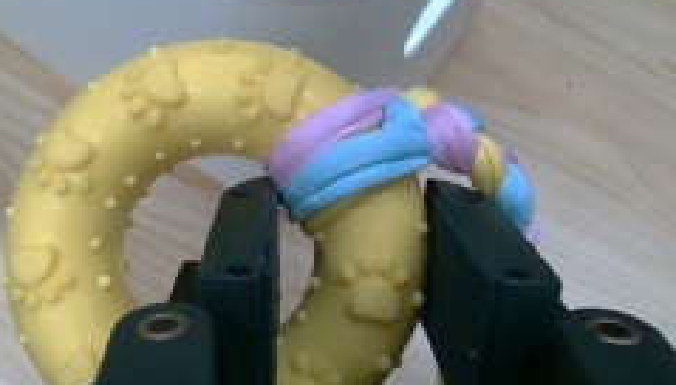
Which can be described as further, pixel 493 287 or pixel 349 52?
pixel 349 52

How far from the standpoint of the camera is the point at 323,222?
0.097 meters

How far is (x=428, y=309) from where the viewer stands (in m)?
0.097

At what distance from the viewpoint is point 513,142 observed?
0.293m

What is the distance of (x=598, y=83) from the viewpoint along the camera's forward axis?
1.019 feet

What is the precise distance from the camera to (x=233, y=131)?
101mm

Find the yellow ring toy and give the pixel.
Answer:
(199, 222)

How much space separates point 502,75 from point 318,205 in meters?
0.236

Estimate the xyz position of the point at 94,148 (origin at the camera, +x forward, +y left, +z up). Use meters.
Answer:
(0.096, 0.039, 0.007)

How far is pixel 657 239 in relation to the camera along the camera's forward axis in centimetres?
27.8

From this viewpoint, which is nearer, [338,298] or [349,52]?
[338,298]

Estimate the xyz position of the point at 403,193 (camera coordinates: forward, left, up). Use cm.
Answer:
(9.7, -1.0, 0.0)

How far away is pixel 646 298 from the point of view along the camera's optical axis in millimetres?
267

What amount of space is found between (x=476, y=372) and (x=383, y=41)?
0.112 meters

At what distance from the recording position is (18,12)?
237 mm

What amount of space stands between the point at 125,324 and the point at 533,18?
30.2 cm

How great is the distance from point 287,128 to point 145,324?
42 millimetres
